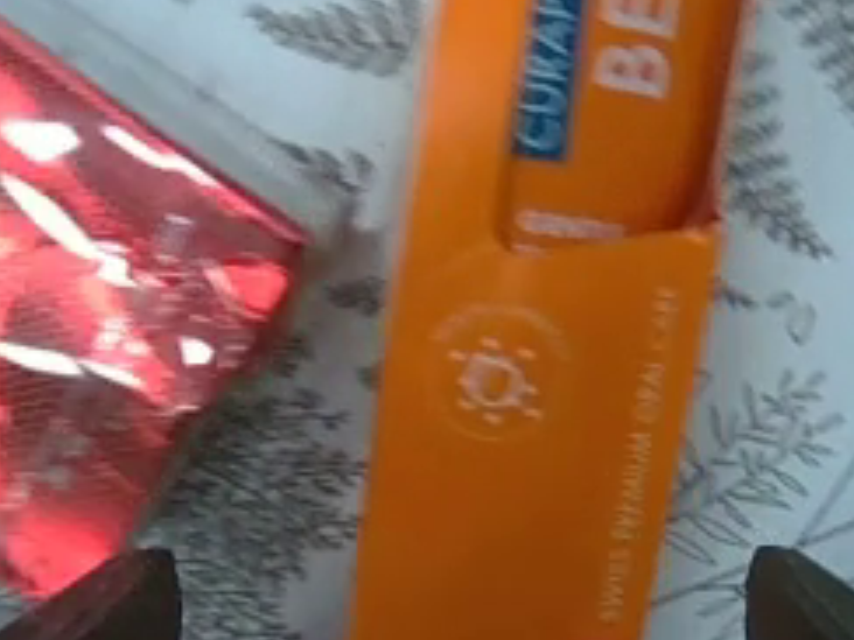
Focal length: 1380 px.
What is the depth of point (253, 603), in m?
0.198
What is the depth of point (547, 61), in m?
0.154
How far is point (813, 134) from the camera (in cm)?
18.4
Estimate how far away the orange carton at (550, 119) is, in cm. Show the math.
True size: about 3.4 cm
Edge pixels: (426, 101), (717, 145)
Size in the image = sqrt((717 - 426)^2 + (145 - 101)^2) = 294 px
Depth = focal length * true size / size in the image = 1380 * 3.4 / 294 = 16.0 cm
